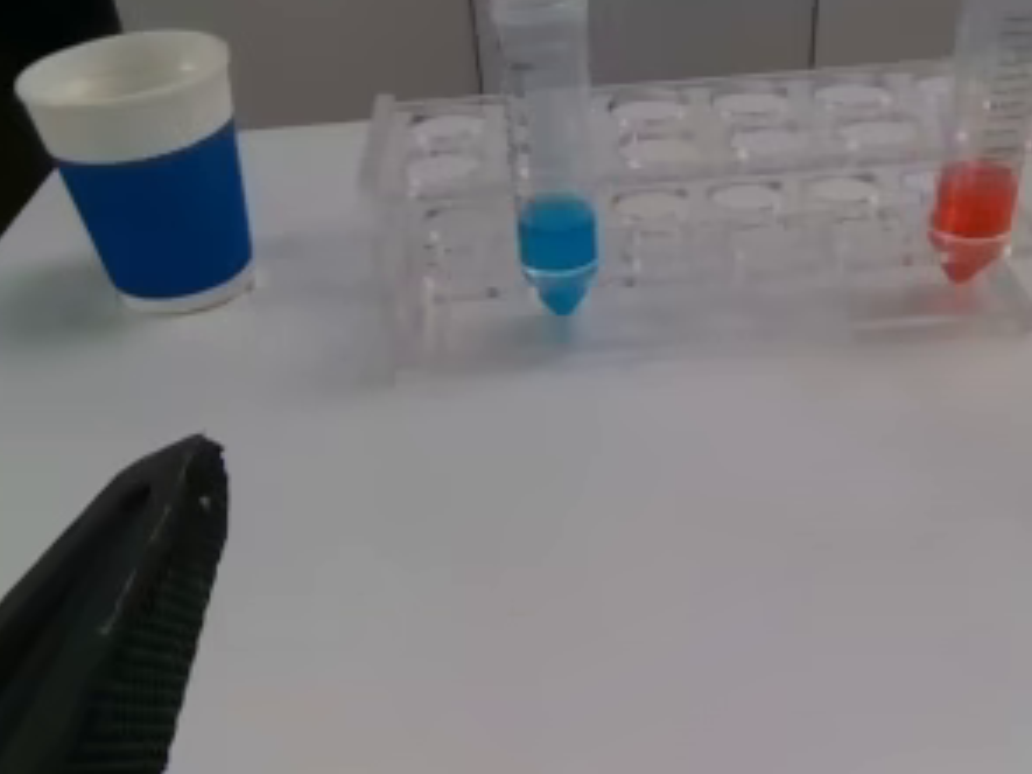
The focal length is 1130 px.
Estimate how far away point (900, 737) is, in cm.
27.7
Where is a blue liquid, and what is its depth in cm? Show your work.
Position in the image: (557, 246)
Edges: (557, 194), (557, 313)
Size in the image = 313 − 194 = 119 px
Actual size ≈ 4.2 cm
Depth = focal length × actual size ÷ size in the image = 1130 × 4.2 ÷ 119 = 39.9 cm
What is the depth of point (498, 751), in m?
0.28
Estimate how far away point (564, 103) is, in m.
0.37
